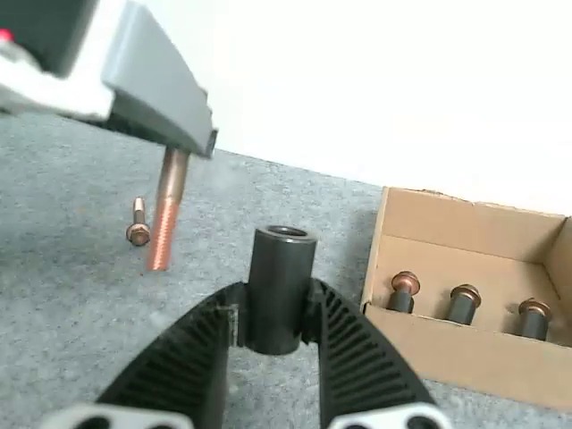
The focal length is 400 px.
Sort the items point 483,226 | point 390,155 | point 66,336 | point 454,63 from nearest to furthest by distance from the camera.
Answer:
point 66,336 → point 483,226 → point 454,63 → point 390,155

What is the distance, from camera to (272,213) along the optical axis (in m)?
0.403

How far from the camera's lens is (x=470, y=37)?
371 mm

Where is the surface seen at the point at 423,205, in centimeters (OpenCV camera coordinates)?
(11.0, -0.9, 35.3)

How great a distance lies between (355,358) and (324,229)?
0.961ft

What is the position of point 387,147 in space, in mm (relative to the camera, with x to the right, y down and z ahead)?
(100, -75, 448)

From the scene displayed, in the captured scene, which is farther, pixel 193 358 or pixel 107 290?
pixel 107 290

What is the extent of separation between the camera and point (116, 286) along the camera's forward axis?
0.300m

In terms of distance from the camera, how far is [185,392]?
0.266ft

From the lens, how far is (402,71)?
407 millimetres

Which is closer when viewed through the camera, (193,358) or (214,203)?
(193,358)

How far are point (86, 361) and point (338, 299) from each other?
0.658ft

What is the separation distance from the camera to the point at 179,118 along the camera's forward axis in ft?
0.383

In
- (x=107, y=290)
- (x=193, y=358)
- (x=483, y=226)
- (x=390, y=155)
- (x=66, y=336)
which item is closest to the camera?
(x=193, y=358)

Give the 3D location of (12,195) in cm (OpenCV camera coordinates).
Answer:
(-28.6, -2.0, 40.4)

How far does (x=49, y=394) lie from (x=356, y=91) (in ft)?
1.221

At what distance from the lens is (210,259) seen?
0.334 m

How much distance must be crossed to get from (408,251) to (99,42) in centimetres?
31.0

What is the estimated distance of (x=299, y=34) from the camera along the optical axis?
0.430 metres

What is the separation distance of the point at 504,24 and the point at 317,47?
0.581 feet

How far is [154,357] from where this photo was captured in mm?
87

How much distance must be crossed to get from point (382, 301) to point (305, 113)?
255mm

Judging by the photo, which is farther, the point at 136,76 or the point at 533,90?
the point at 533,90
